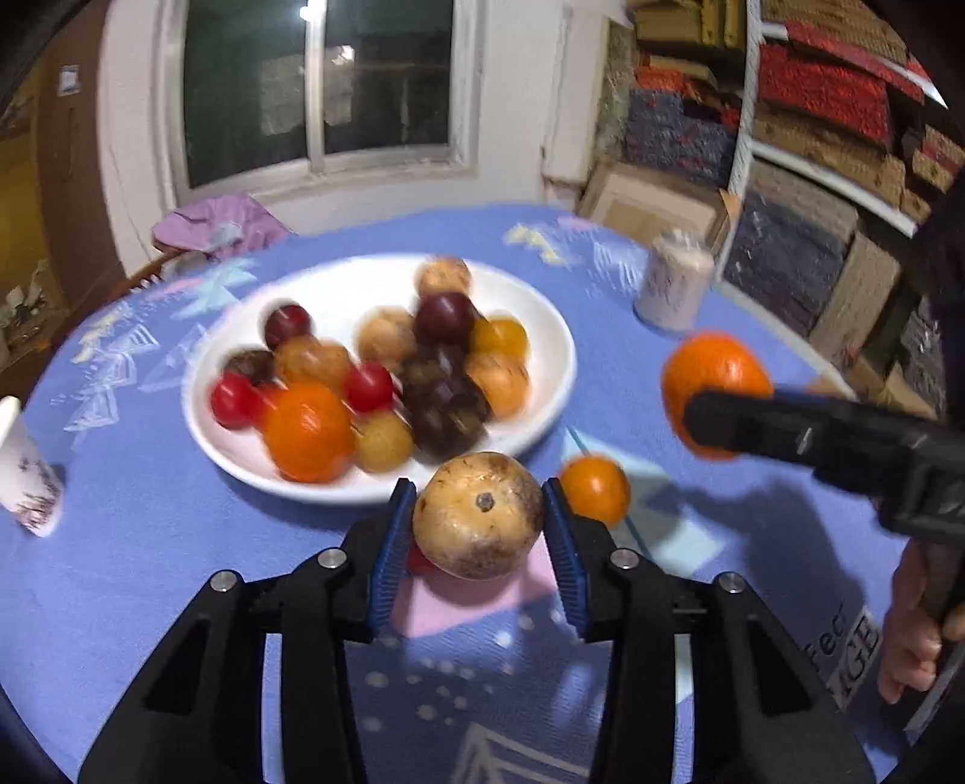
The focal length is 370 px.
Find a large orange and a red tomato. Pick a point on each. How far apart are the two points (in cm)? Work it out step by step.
Large orange: pixel (306, 433), depth ~ 14.9 cm
Red tomato: pixel (370, 388), depth ~ 18.9 cm
Offset in the image plane ~ 2.7 cm
Depth offset = 18.9 - 14.9 = 4.0 cm
Distance = sqrt(offset in the image plane**2 + depth offset**2) = sqrt(2.7**2 + 4.0**2) = 4.8 cm
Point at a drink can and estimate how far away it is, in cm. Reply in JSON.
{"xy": [678, 276], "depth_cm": 27.8}
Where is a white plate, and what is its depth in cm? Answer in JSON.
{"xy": [339, 295], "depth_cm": 30.3}
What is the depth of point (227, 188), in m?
0.980
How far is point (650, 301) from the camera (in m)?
0.312
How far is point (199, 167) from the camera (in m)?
0.878
